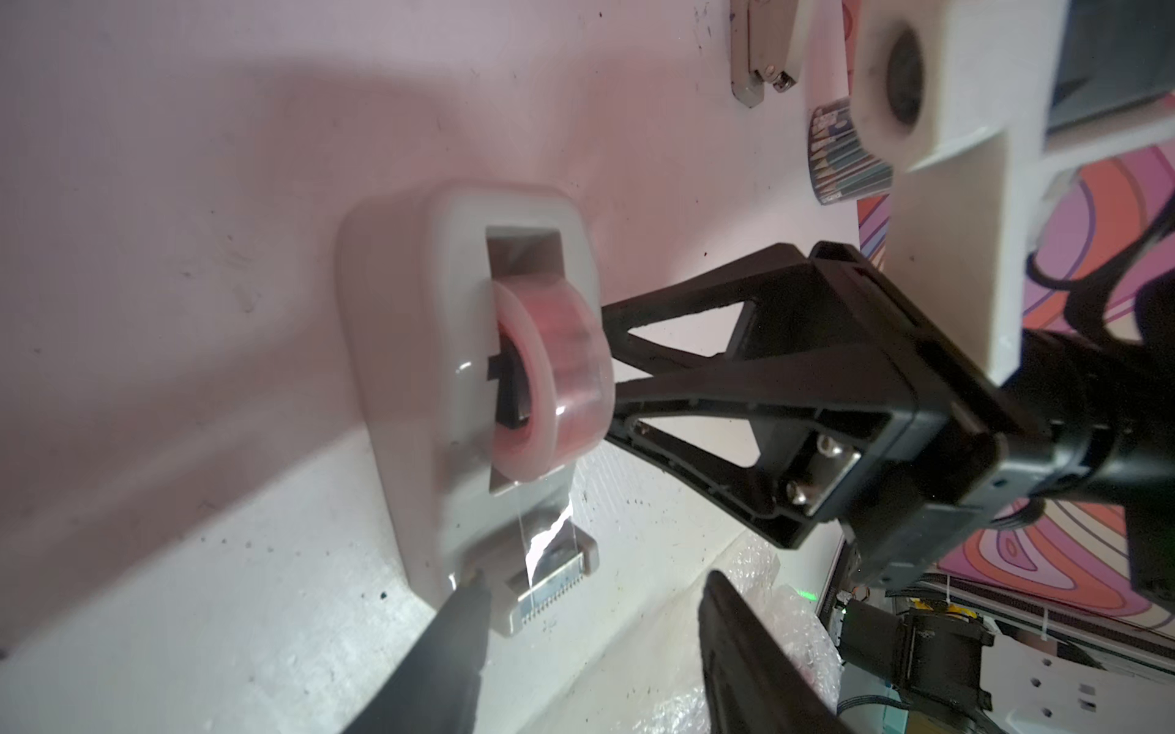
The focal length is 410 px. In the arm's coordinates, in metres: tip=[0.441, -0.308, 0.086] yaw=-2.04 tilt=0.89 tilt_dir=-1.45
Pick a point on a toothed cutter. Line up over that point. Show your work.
Toothed cutter: pixel (548, 593)
Going straight down, the gripper lands at: (502, 543)
Offset right in the image ≈ 0.010 m
Offset up in the image ≈ -0.015 m
Image right, in the arm's axes = (cos(yaw), sin(yaw)) = (cos(-2.04), sin(-2.04)) = (-0.452, -0.892)
Image up, in the arm's axes = (-sin(yaw), cos(yaw)) = (0.892, -0.452)
Move = offset right × image right + offset up × image up = 0.010 × (-0.452, -0.892) + (-0.015) × (0.892, -0.452) = (-0.018, -0.002) m
Goal = tip + move = (0.441, -0.308) + (-0.018, -0.002) = (0.423, -0.310) m
Distance to move = √((-0.018)² + (-0.002)²) = 0.018 m
Lined up before moving (within 0.02 m)? 0.018 < 0.02, so yes
